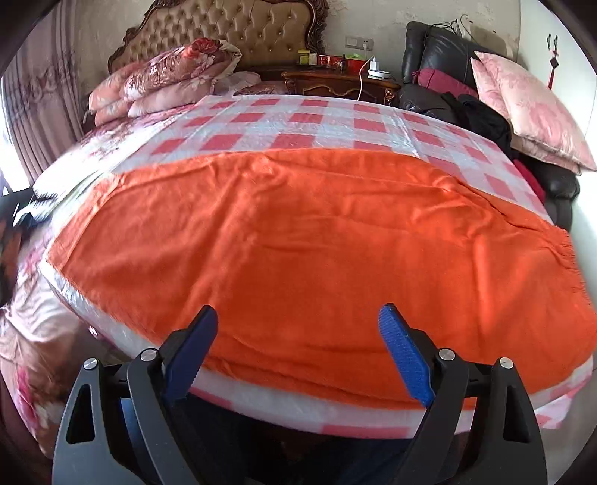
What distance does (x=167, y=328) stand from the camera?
136 mm

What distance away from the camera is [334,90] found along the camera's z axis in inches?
35.77

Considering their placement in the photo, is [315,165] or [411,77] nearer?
[315,165]

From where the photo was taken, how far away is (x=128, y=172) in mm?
272

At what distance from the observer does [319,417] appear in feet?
0.352

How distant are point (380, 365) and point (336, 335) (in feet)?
0.111

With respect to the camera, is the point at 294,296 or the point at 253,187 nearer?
the point at 294,296

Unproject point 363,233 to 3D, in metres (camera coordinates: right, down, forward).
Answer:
(0.052, -0.012, 0.183)

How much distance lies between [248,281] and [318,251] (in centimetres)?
5.6

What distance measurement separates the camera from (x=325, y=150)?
23.6 centimetres

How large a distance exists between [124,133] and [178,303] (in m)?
1.269

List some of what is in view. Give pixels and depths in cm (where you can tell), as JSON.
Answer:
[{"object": "tufted headboard", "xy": [227, 29]}, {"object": "dark sofa", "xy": [426, 102], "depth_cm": 57.3}, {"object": "wooden nightstand", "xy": [335, 82], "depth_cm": 88.1}, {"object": "orange cloth", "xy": [298, 238], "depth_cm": 18.1}]

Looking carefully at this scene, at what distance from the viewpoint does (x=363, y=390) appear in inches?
4.42

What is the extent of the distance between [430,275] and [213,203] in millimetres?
202

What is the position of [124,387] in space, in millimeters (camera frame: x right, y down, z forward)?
(-61, 48, 51)

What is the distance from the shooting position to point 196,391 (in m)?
0.117

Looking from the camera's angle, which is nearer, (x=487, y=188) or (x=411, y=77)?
(x=487, y=188)

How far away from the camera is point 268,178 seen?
227 millimetres
